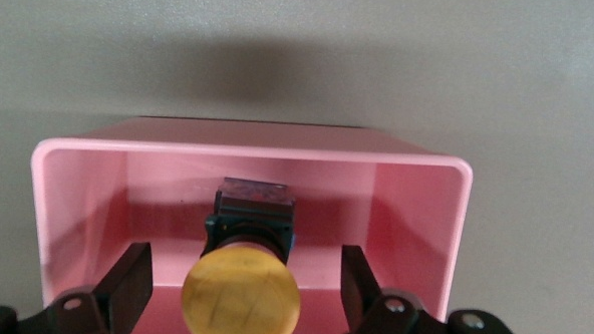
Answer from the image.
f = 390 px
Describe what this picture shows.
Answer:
Two black gripper fingers reach toward a pink plastic bin on a grey surface, with a round yellow disc and a dark object with a purplish top between them.
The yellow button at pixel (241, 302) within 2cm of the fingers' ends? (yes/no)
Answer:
no
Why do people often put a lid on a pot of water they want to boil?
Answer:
A lid traps heat so the water boils faster.
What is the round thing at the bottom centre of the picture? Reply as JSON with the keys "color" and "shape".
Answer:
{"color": "yellow", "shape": "round disc"}
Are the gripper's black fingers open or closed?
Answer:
Open
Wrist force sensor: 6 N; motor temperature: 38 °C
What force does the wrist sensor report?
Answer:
6 N
